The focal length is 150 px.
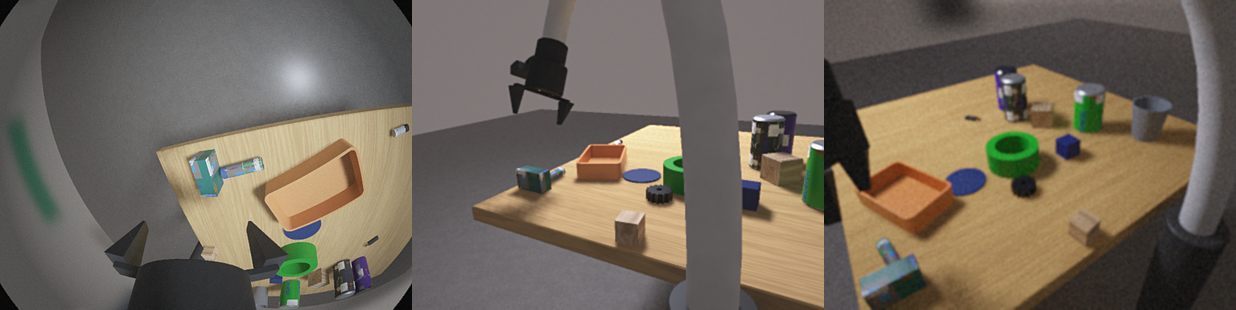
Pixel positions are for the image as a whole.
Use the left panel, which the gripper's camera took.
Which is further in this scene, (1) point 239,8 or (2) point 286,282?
(1) point 239,8

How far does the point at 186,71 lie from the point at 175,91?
15.3 centimetres

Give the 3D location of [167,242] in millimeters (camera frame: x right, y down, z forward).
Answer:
(-549, 1250, 1865)

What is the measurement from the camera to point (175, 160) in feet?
0.972

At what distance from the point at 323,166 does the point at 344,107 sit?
823mm

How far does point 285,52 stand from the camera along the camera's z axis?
608 mm

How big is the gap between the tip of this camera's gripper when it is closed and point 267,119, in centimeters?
81.0

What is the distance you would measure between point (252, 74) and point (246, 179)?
708 mm

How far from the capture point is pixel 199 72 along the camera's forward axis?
0.830 meters

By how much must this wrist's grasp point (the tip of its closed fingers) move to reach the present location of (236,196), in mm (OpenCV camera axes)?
(68, 9, 143)

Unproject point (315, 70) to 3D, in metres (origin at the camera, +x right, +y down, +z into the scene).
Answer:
(0.598, -0.461, 0.583)

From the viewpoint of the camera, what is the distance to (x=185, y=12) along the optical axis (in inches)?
26.30

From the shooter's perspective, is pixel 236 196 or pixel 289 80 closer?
pixel 236 196

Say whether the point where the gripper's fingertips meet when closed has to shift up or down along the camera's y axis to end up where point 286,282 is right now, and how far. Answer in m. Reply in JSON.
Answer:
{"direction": "down", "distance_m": 0.381}

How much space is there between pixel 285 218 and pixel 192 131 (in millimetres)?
853

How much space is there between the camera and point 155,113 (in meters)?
1.062

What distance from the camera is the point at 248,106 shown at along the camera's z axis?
0.816m

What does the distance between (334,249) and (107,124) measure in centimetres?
184.3

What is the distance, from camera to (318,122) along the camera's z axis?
0.174 meters

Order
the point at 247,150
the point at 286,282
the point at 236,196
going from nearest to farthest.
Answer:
1. the point at 247,150
2. the point at 236,196
3. the point at 286,282

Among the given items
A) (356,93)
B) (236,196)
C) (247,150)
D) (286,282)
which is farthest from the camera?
(356,93)

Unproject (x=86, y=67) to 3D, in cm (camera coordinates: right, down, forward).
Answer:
(-138.7, -100.5, 115.3)

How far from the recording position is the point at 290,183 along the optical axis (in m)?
0.190

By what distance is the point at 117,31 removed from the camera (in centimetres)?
85.8

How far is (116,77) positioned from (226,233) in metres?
1.416
